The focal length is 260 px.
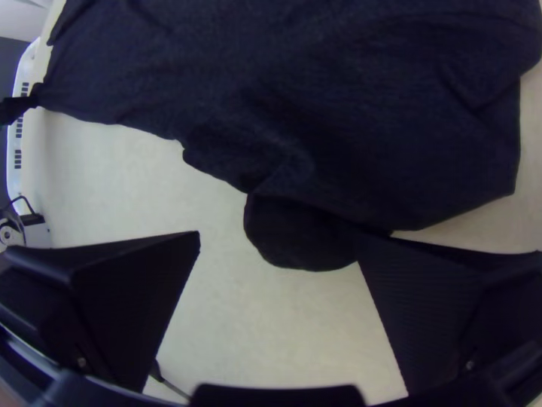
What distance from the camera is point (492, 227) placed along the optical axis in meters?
0.104

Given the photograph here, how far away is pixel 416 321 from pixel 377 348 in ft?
0.339

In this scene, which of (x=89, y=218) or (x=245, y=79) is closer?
(x=245, y=79)

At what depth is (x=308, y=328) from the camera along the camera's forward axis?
0.527ft

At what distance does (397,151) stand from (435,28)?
7.1cm

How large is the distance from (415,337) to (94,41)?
0.389 m

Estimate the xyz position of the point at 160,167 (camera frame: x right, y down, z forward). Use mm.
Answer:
(-87, -26, 190)

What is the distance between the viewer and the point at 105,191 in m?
0.232

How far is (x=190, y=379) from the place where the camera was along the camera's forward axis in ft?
0.763

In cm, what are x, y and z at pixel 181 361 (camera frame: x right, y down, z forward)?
(-9.5, 17.2, 22.9)

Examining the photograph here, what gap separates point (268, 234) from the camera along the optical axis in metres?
0.128

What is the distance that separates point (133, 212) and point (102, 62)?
0.539 feet

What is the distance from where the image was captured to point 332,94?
115mm

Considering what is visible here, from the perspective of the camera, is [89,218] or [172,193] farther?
[89,218]

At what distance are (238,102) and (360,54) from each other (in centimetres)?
7.1

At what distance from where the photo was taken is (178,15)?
15.3cm

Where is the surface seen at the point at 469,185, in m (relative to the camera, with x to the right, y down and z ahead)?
(0.090, -0.005, 0.092)

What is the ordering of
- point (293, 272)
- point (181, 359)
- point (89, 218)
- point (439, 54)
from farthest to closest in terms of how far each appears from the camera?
1. point (89, 218)
2. point (181, 359)
3. point (293, 272)
4. point (439, 54)

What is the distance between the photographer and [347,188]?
113 mm

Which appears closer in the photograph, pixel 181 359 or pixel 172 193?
pixel 172 193

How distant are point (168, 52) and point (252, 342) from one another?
8.99 inches

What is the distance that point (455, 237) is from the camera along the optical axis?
115 millimetres

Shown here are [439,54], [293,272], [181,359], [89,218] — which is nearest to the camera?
[439,54]
